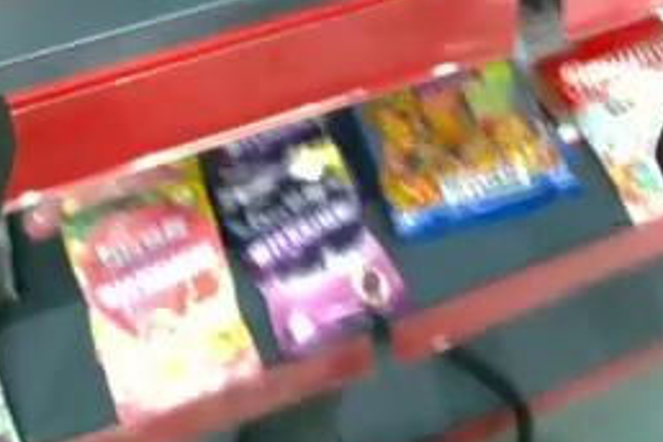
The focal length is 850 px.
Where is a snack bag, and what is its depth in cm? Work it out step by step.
Pixel: (145, 247)
Edges: (126, 197), (192, 397)
Size in pixels = √((192 - 126)² + (397 - 197)²) = 211 px
Real size ≈ 15.8 cm
Depth = focal length · real size / size in pixels = 850 · 15.8 / 211 = 63.6 cm
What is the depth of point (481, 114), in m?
0.706
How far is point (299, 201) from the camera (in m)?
0.680
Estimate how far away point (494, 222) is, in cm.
68.9
